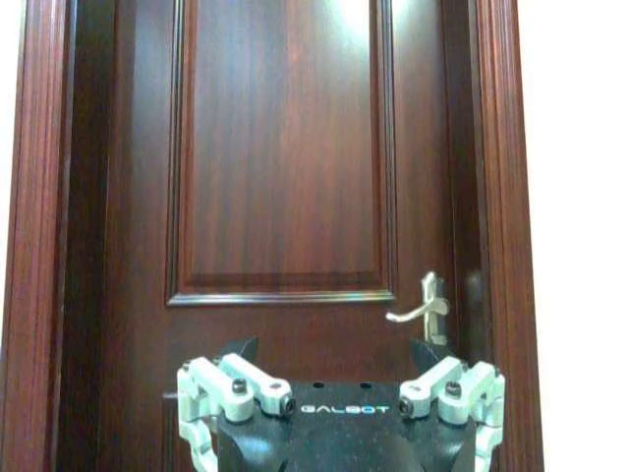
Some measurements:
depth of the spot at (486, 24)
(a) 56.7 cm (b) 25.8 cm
(a)
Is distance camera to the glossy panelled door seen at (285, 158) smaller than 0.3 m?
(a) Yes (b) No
(b)
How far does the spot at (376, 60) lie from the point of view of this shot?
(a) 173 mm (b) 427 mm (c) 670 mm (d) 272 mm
(c)
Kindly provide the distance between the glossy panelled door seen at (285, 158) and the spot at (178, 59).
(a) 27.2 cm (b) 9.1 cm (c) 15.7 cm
(a)
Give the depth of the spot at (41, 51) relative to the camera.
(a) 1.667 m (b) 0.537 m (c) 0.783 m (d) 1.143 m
(b)
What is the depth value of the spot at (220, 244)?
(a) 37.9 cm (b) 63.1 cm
(b)
